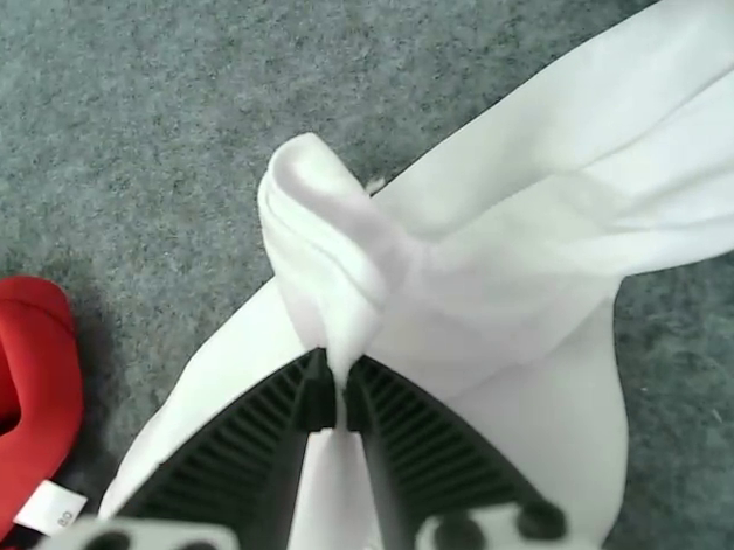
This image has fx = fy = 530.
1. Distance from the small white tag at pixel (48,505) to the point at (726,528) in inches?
They're about 8.0 in apart.
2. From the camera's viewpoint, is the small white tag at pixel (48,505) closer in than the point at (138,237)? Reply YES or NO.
YES
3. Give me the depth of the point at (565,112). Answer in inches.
6.9 in.
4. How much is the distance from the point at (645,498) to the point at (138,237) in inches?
About 8.0 in, straight-line.
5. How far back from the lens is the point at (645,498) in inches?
I'd say 6.1 in.
